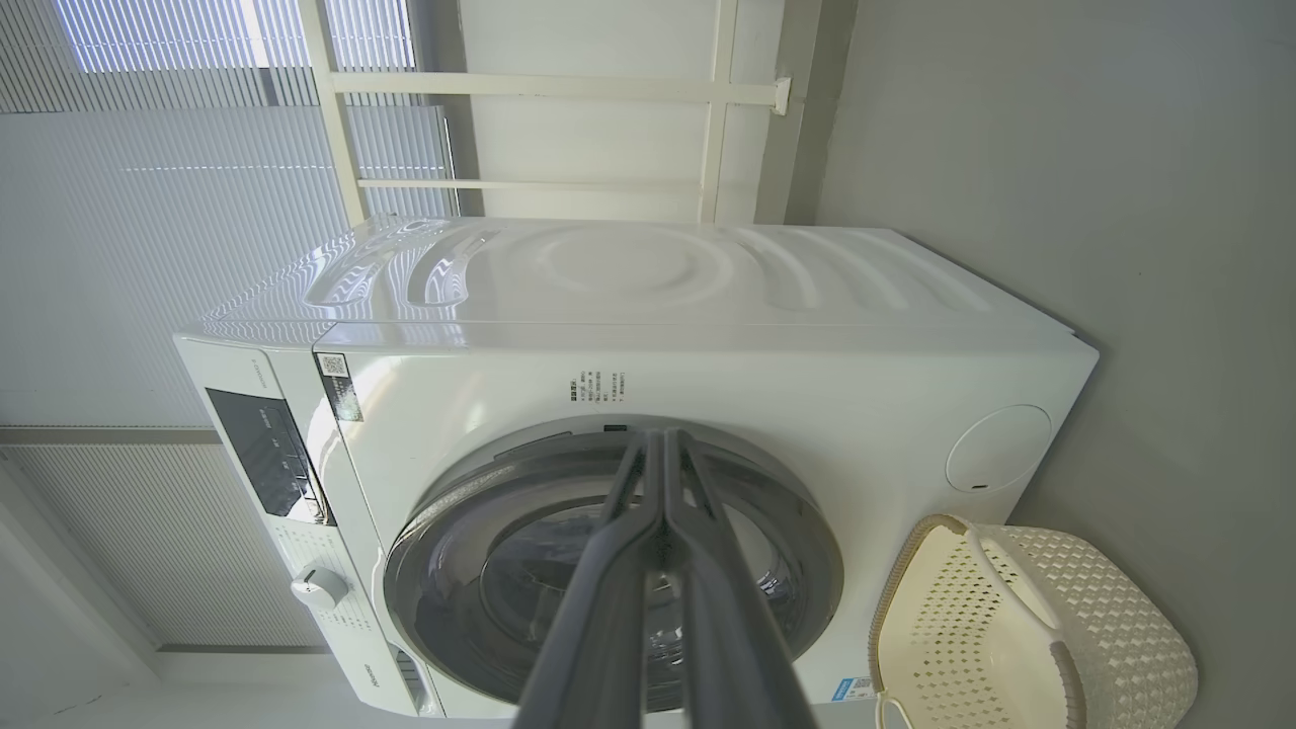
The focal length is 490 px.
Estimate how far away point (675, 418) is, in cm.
41.5
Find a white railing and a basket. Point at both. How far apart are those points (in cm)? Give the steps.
White railing: at (713, 92), depth ≈ 98.4 cm
Basket: at (983, 654), depth ≈ 55.4 cm
Difference in the image plane ≈ 91.9 cm
Depth difference = 98.4 − 55.4 = 43.0 cm
Total distance = √(difference in the image plane² + depth difference²) = √(91.9² + 43.0²) = 101.5 cm
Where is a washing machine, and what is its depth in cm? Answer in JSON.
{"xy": [438, 373], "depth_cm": 38.1}
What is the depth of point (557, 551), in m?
0.482
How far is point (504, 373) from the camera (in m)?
0.386
